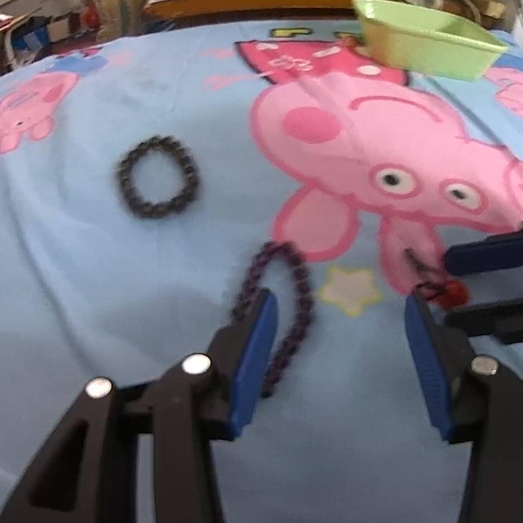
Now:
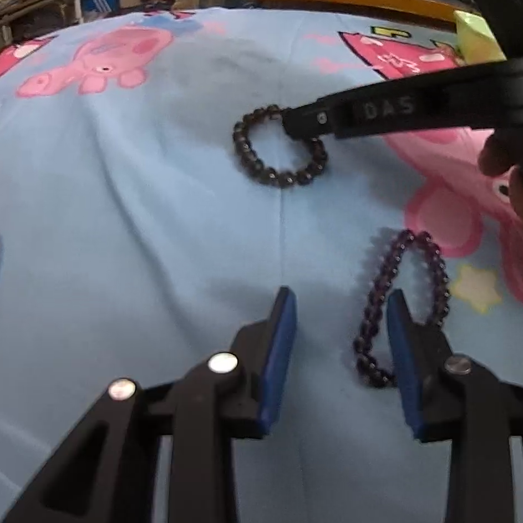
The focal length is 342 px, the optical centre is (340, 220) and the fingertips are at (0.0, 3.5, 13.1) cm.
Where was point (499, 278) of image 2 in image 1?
[377, 275]
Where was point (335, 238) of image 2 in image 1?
[207, 260]
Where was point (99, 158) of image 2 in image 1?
[13, 217]
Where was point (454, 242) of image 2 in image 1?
[323, 245]
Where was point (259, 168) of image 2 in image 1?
[138, 204]
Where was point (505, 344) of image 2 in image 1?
[383, 344]
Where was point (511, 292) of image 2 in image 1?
[391, 287]
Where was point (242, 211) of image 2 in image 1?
[127, 247]
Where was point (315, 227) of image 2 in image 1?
[190, 252]
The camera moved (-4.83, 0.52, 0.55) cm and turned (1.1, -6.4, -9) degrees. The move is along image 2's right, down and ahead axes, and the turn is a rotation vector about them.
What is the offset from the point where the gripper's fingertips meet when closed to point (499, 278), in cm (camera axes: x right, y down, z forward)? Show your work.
In image 1: (377, 275)
Lens distortion: too large to triangulate
Depth: about 15.6 cm
Right of the camera: about 8.0 cm
Down from the camera: about 2.9 cm
Offset = (right, down, depth) - fingertips = (8.0, 2.9, 15.6) - (0.0, 3.5, 13.1) = (8.0, -0.6, 2.5) cm
Would closing now pinch that exact spot? no
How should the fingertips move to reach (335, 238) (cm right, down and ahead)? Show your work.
In image 1: (207, 260)
Lens distortion: too large to triangulate
Depth: about 15.5 cm
Right of the camera = (x - centre x) * depth / focal length = (335 - 340) * 15.5 / 342 = -0.2 cm
Down from the camera = (y - centre y) * depth / focal length = (238 - 220) * 15.5 / 342 = 0.8 cm
Offset = (right, down, depth) - fingertips = (-0.2, 0.8, 15.5) - (0.0, 3.5, 13.1) = (-0.2, -2.7, 2.4) cm
Would closing now pinch that exact spot? no
